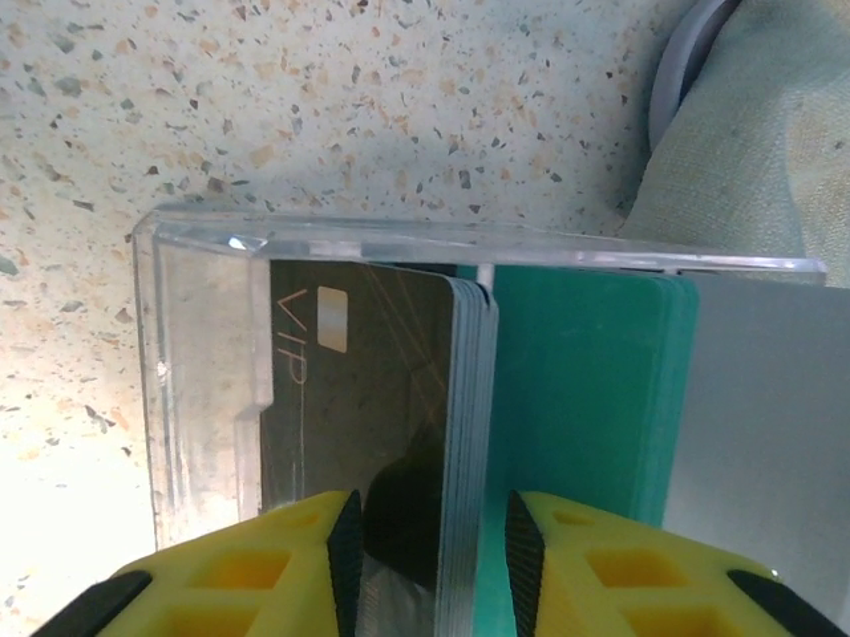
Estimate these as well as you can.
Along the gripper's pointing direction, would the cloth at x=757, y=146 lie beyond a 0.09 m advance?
no
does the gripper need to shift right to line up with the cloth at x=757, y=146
yes
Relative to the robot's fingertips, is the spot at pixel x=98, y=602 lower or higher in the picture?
lower
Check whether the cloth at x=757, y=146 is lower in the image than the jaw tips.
no
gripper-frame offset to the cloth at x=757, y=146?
right by 0.072 m / up by 0.057 m / forward by 0.053 m
